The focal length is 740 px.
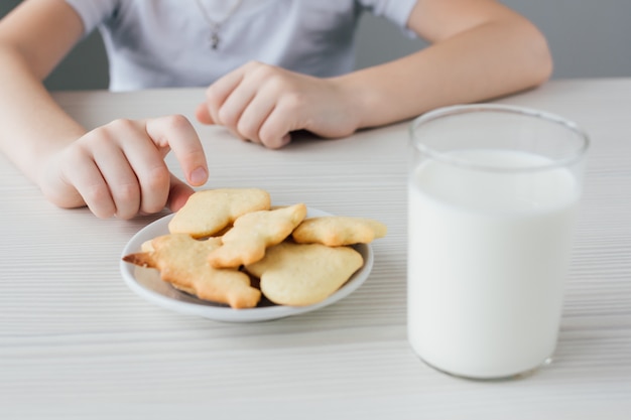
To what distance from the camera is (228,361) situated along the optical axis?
499 mm

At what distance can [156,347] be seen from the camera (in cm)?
51

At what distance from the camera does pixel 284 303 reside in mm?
490

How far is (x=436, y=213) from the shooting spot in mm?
434

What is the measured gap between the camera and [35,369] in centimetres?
49

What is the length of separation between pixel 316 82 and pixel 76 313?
47 centimetres

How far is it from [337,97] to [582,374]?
0.52m

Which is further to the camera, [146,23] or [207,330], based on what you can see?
[146,23]

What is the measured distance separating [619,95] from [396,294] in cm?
60

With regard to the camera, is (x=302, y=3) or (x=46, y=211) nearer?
(x=46, y=211)

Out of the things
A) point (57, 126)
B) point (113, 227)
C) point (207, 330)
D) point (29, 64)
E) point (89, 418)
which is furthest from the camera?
point (29, 64)

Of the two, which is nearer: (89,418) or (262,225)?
(89,418)

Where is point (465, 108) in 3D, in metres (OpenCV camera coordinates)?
(0.10, -0.07, 0.49)

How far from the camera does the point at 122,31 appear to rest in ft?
4.13

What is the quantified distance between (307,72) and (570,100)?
50 centimetres

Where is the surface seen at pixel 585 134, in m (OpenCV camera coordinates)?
(0.16, -0.05, 0.45)

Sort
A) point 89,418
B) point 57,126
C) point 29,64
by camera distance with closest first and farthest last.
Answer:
1. point 89,418
2. point 57,126
3. point 29,64

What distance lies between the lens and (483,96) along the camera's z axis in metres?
1.01

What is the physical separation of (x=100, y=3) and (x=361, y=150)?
0.56m

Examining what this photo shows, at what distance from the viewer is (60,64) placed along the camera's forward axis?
2141 mm

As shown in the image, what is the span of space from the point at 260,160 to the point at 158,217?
16 cm

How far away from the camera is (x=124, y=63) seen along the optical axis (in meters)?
1.29

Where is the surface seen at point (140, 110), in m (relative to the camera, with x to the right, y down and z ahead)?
(-0.23, -0.13, 0.97)
